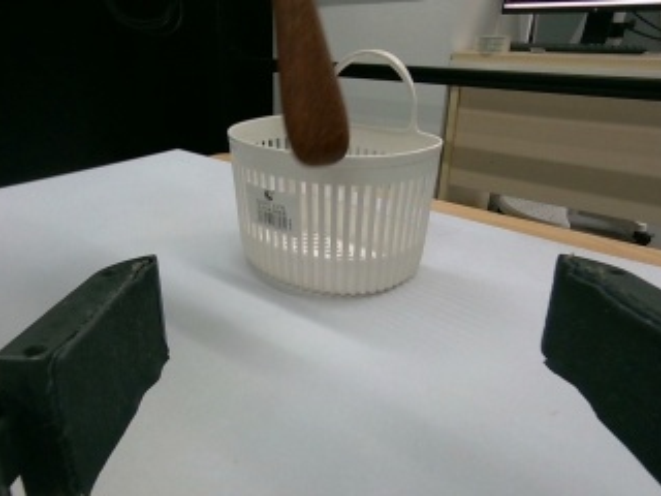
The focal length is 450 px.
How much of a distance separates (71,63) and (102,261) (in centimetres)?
110.4

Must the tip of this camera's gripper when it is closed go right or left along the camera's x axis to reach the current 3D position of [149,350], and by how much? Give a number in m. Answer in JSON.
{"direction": "left", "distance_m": 0.041}

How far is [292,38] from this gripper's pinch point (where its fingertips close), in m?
0.128

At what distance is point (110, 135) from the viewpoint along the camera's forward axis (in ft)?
4.315

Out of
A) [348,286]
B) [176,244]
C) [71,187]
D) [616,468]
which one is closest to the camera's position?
[616,468]

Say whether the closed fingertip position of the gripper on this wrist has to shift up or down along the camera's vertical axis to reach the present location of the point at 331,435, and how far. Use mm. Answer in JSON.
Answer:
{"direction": "down", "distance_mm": 80}

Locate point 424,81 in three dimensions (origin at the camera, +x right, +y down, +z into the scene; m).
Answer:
(0.243, -0.432, 1.171)

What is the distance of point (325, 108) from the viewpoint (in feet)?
0.654

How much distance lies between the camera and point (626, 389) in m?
0.074

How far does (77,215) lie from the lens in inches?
17.42

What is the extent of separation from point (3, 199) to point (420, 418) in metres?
0.500

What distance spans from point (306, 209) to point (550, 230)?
0.315 m

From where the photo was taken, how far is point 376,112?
158.7cm

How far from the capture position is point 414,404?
22.6 cm

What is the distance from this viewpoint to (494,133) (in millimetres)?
1409

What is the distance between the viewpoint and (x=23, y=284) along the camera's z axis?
0.318 m

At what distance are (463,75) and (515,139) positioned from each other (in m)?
0.369

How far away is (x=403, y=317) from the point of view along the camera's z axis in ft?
0.969

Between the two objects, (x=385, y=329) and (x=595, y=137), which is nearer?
(x=385, y=329)

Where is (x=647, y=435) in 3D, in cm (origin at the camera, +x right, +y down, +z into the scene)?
(4.9, 2.9, 7.0)

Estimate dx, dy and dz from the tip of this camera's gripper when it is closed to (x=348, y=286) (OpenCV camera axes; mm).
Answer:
(7, 20, 196)

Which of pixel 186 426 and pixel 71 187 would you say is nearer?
pixel 186 426

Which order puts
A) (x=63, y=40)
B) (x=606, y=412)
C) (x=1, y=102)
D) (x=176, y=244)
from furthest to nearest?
(x=63, y=40)
(x=1, y=102)
(x=176, y=244)
(x=606, y=412)

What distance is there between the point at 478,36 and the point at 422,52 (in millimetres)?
251

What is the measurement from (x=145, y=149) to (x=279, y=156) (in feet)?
4.295

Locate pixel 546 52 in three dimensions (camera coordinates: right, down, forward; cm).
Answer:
(65.1, -59.0, 137.0)

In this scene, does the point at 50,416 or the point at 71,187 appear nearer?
the point at 50,416
